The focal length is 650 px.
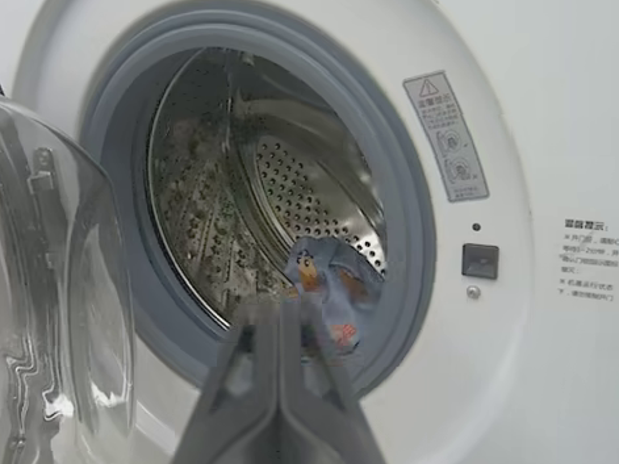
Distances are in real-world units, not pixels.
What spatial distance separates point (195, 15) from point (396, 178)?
0.188 m

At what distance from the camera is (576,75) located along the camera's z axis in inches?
13.56

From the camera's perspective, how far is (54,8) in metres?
0.523

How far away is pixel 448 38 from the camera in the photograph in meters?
0.384

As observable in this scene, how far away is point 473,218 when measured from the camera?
0.412m

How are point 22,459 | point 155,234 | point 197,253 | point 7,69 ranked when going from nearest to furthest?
point 22,459 → point 7,69 → point 155,234 → point 197,253

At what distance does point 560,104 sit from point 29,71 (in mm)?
435

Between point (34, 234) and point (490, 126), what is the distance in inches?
10.68

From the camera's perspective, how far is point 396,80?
410 mm

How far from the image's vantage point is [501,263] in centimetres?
41.0

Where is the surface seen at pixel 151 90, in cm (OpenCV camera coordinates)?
(-13.8, -12.3, 55.7)

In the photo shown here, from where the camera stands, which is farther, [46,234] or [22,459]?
[46,234]

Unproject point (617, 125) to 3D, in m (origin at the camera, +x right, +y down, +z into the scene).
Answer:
(0.155, -0.054, 0.343)

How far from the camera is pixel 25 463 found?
0.327 metres

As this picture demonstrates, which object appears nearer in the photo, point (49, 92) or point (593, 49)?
point (593, 49)

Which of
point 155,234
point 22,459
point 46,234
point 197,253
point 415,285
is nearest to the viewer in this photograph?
point 22,459

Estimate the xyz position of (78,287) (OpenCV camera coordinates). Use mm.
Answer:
(-145, 34, 391)

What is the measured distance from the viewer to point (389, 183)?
1.397 feet

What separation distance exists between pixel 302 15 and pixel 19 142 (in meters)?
0.196

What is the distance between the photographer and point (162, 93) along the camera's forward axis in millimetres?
588

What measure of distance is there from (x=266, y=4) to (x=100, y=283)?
0.216 meters

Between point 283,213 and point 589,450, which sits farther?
point 283,213

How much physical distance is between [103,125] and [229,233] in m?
0.335
